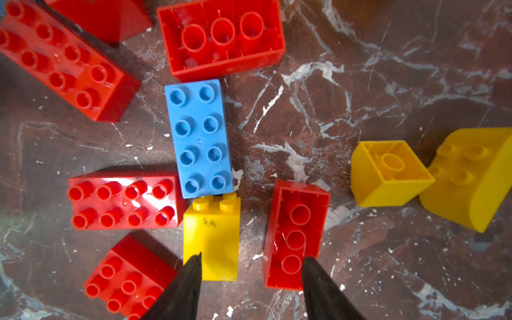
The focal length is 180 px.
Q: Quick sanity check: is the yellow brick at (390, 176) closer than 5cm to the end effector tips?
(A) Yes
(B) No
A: (B)
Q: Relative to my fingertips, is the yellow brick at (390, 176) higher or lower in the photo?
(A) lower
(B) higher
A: (B)
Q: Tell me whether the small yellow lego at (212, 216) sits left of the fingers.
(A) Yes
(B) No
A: (A)
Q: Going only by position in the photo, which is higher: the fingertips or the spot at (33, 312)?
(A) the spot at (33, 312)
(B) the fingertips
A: (B)
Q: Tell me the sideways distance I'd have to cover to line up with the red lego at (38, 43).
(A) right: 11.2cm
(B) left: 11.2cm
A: (B)
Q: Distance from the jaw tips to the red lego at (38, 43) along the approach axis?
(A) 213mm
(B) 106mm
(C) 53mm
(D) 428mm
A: (C)
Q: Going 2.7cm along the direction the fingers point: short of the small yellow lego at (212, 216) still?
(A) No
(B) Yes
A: (A)
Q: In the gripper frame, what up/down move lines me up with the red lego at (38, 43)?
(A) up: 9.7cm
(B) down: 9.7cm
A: (A)
